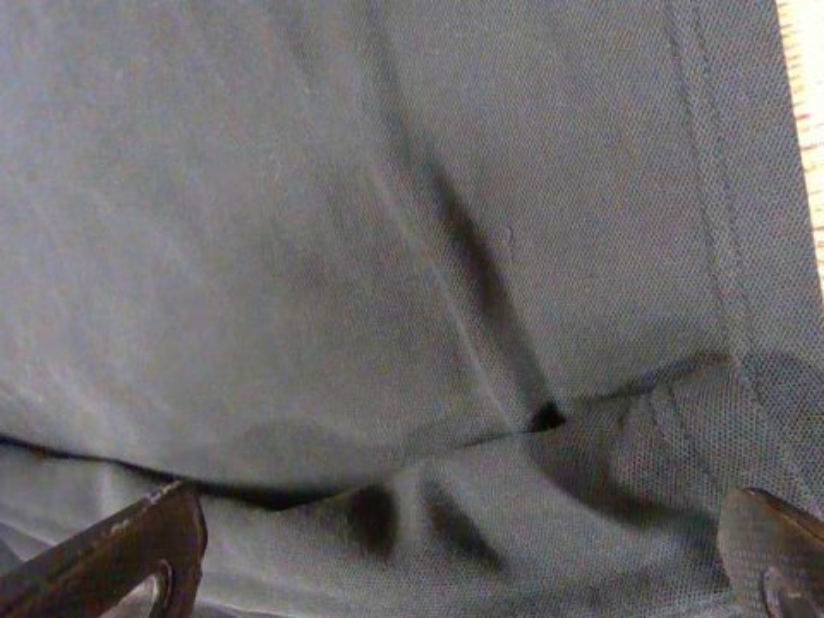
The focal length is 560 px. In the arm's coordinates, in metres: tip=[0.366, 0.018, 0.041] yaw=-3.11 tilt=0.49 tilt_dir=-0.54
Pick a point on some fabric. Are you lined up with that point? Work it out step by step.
Fabric: at (375, 266)
Where the gripper would land: (557, 415)
Offset right in the image ≈ -0.054 m
Offset up in the image ≈ 0.035 m
Image right, in the arm's axes = (cos(yaw), sin(yaw)) = (cos(-3.11), sin(-3.11)) = (-1.000, -0.032)
Image up, in the arm's axes = (-sin(yaw), cos(yaw)) = (0.032, -1.000)
Move = offset right × image right + offset up × image up = -0.054 × (-1.000, -0.032) + 0.035 × (0.032, -1.000) = (0.055, -0.033) m
Target = tip + move = (0.366, 0.018) + (0.055, -0.033) = (0.421, -0.015) m
Length of the move = √(0.055² + (-0.033)²) = 0.064 m
Lined up (within 0.02 m)? 0.064 ≥ 0.02, so no
